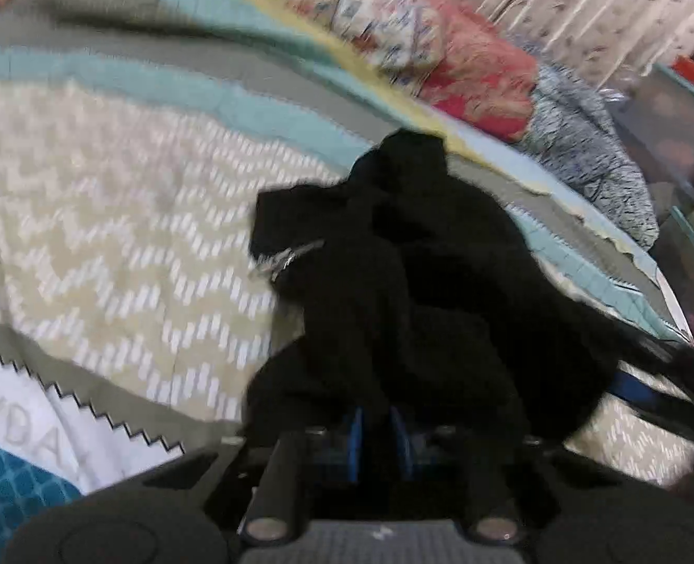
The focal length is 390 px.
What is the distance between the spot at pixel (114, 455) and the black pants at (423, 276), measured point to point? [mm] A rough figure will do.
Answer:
~159 millimeters.
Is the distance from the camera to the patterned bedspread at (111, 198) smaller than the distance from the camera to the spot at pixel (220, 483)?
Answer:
No.
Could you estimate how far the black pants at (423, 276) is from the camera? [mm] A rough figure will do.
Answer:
~168 millimeters.
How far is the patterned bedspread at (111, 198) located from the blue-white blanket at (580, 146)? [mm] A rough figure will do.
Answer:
~788 millimeters.
